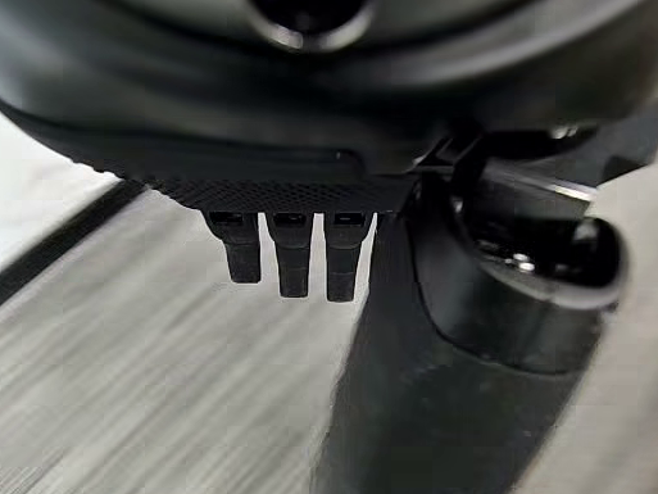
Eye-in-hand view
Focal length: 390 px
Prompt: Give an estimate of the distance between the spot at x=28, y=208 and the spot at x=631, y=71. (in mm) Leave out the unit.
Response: 621

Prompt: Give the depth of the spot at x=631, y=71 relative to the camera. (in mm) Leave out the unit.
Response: 48

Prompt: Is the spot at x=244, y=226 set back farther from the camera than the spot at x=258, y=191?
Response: yes

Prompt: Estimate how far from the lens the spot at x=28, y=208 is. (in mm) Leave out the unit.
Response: 505

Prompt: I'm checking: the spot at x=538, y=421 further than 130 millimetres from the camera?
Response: no

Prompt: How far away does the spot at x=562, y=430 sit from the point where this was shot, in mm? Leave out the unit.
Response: 544

